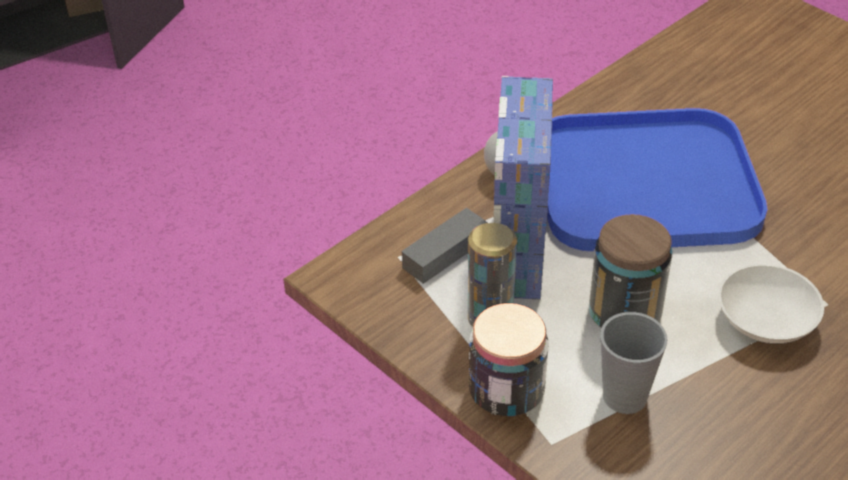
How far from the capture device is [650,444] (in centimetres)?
134.9

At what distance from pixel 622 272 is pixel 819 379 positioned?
0.25 meters

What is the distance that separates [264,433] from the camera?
237.0 cm

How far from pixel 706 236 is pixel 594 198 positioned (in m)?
0.15

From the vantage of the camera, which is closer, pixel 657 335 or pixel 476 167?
pixel 657 335

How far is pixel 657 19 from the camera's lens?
3322 mm

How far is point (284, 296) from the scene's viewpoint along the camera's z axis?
262.3 cm

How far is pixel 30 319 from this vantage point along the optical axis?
2.59 meters

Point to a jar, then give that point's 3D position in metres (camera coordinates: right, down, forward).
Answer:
(630,268), at (0.225, 0.031, 1.380)

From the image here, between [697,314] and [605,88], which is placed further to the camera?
[605,88]

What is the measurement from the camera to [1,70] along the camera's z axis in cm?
320.3

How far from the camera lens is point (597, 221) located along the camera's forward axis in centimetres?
159.3

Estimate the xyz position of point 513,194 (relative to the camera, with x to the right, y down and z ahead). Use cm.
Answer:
(9.8, -5.0, 138.9)

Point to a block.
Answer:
[440,246]

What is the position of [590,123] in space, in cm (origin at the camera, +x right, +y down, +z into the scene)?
(22.7, -15.9, 172.5)

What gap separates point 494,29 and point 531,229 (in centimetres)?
195.4

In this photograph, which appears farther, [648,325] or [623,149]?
[623,149]

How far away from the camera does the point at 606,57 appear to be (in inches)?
126.19

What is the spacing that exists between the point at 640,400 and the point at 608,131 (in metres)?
0.48
